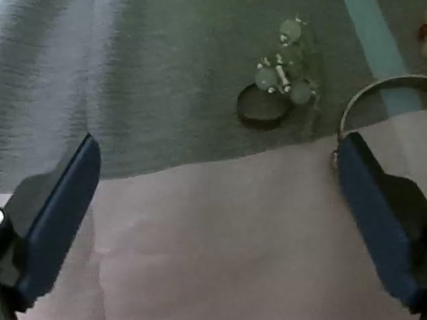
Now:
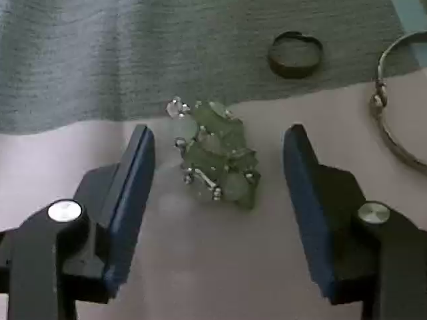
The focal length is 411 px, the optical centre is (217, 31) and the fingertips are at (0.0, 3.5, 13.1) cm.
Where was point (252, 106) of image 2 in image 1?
[211, 165]
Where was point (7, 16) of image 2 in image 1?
out of view
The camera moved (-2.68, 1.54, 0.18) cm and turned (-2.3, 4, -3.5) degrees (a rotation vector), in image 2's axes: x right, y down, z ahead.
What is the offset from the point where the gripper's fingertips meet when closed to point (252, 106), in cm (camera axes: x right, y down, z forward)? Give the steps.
In image 1: (211, 165)
Lens distortion: small
Corrected for the turn = (211, 165) rotated by (2.3, -4, 3.5) degrees = (175, 146)
Disparity in x = 175 - 252 = -77 px
Pixels from centre = 175 - 217 = -42 px
Depth = (focal length * move right - pixels from centre * move ahead) / disparity = (411 * (-2.68) - (-42) * 0.18) / (-77) = (-1101.48 - (-7.56)) / (-77) = -1093.92 / (-77) = 14.2 cm
Right of the camera = (x - centre x) * depth / focal length = (252 - 217) * 14.2 / 411 = 1.2 cm
Down from the camera = (y - centre y) * depth / focal length = (106 - 31) * 14.2 / 411 = 2.6 cm
From the fingertips = (right, down, depth) - fingertips = (1.2, 2.6, 14.2) - (0.0, 3.5, 13.1) = (1.2, -0.9, 1.1) cm
Would the fingertips close on that exact spot? maybe
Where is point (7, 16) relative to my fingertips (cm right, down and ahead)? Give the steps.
In image 1: out of view, so can't triangulate
Estimated depth ≈ 15.0 cm
Right of the camera ≈ -8.4 cm
Down from the camera ≈ -0.6 cm
From the fingertips = (right, down, depth) - fingertips = (-8.4, -0.6, 15.0) - (0.0, 3.5, 13.1) = (-8.4, -4.1, 1.9) cm
Would the fingertips close on that exact spot? no
